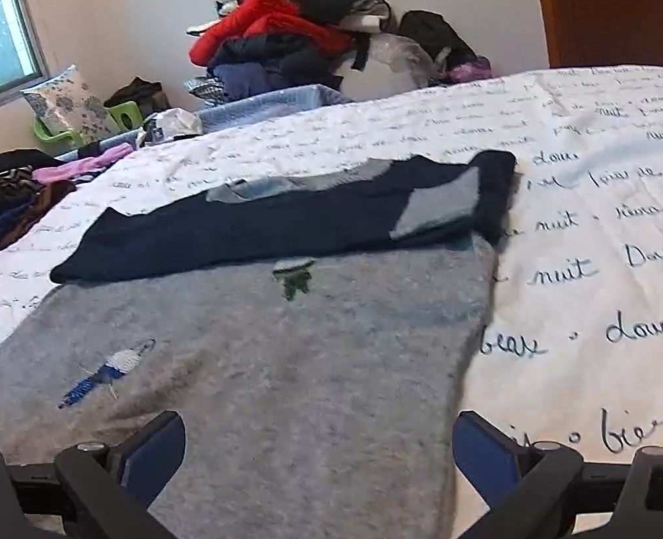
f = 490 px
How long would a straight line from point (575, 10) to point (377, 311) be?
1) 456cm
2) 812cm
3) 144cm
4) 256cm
4)
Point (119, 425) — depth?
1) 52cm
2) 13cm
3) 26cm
3)
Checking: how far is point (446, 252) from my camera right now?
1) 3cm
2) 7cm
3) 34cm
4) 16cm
3)
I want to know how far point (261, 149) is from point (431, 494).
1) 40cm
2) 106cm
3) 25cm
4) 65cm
4)
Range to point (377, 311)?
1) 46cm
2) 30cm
2)
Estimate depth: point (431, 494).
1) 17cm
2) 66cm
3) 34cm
1)
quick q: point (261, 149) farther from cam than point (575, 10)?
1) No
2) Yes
1)
